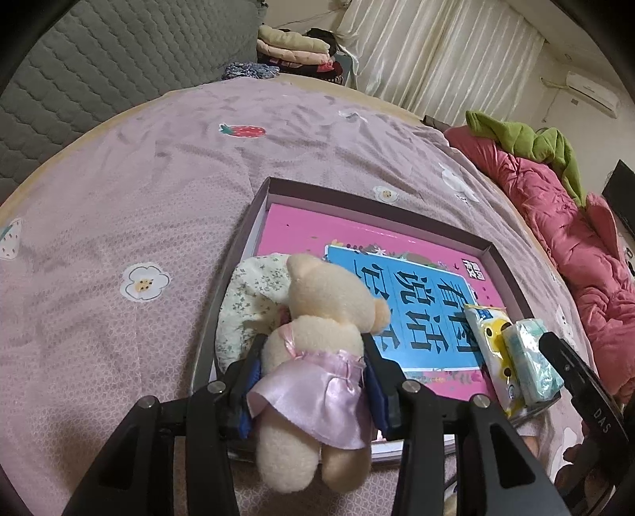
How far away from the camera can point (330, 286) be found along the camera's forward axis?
0.366 ft

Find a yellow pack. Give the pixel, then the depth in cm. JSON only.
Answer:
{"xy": [492, 349], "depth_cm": 16.3}

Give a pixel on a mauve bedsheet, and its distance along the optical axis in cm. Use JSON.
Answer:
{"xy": [119, 222], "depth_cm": 15.7}

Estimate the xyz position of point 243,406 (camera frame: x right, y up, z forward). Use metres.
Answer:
(-0.024, -0.043, 0.070)

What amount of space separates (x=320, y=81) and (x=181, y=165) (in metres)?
1.406

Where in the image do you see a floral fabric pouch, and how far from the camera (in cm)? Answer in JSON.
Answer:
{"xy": [250, 302], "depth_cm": 12.7}

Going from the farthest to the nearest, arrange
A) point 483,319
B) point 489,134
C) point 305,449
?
point 489,134, point 483,319, point 305,449

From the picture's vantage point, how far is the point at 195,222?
0.186 metres

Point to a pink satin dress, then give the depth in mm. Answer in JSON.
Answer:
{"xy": [317, 398], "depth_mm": 76}

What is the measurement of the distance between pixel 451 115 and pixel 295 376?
306.8 cm

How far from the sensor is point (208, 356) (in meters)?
0.107

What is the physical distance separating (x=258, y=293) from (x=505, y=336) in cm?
21.0

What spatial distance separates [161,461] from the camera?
0.045m

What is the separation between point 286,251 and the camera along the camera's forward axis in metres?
0.200

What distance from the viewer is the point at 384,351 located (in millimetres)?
158

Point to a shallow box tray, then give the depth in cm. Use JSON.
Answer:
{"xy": [258, 206], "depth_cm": 20.0}

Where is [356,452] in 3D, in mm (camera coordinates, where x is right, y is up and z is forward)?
(15, -62, 69)

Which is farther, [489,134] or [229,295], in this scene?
[489,134]

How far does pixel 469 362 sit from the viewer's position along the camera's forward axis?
167mm

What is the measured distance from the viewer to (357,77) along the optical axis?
72.51 inches

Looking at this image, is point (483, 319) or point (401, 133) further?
point (401, 133)

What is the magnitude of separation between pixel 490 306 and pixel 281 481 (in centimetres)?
27.0
